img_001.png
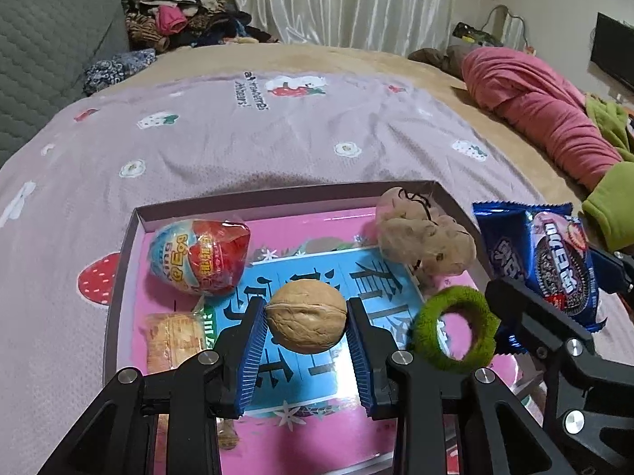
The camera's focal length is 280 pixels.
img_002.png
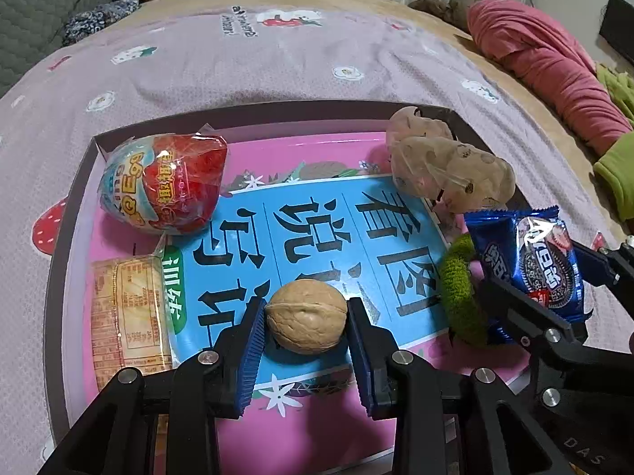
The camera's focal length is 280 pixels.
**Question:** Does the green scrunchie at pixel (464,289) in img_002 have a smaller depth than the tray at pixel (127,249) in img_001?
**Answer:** yes

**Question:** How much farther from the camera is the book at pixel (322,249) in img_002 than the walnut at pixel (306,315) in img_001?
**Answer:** 4.9 centimeters

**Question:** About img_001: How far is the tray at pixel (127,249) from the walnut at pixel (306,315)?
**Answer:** 16.7 centimeters

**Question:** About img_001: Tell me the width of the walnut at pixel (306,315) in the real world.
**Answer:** 3.3 centimeters

